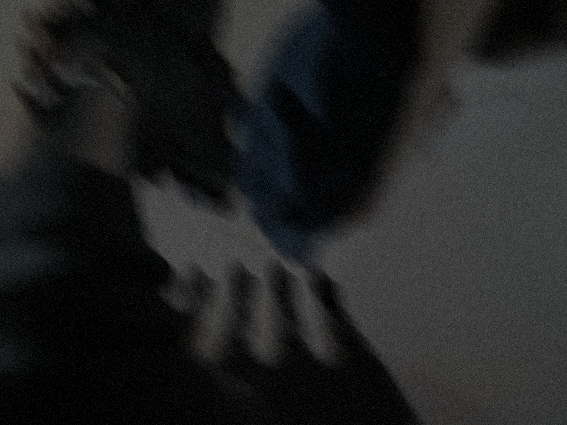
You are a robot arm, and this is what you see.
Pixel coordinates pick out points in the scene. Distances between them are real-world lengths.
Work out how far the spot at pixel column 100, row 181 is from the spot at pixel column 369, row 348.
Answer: 9.2 centimetres
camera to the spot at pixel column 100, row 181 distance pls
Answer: 7.0 centimetres
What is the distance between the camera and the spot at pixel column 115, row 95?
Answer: 10.1 centimetres
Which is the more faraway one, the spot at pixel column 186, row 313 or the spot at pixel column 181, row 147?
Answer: the spot at pixel column 181, row 147
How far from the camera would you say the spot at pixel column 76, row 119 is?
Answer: 8.3 centimetres
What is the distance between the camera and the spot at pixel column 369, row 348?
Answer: 8.9 centimetres
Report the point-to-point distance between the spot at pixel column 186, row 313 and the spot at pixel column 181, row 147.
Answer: 31.1 centimetres
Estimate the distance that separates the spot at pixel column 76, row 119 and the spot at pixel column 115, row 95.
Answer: 2.3 centimetres
